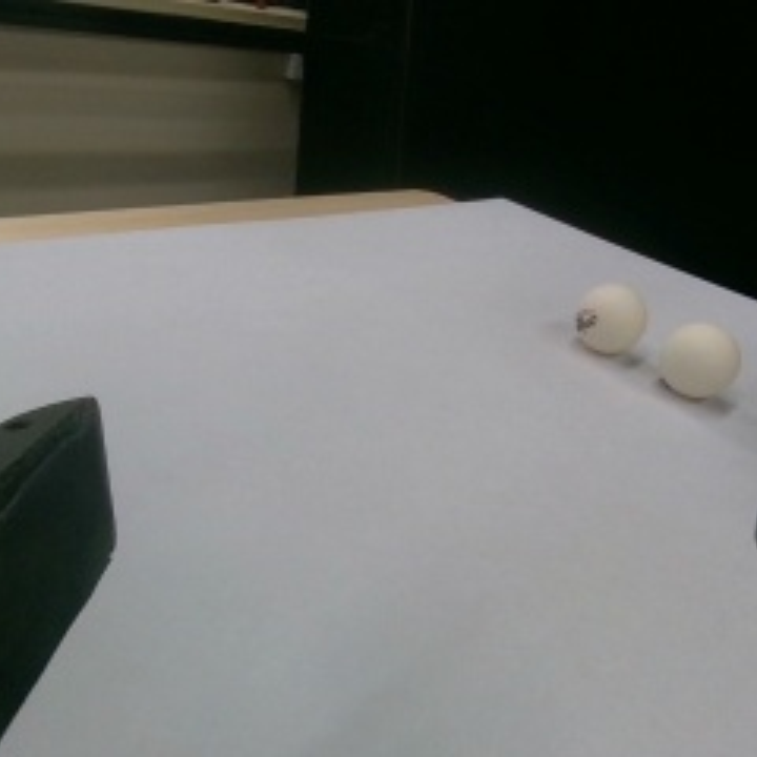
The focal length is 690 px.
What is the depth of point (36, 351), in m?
0.298
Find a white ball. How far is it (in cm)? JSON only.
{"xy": [613, 316], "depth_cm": 37.8}
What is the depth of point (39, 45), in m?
1.332
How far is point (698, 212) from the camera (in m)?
0.904
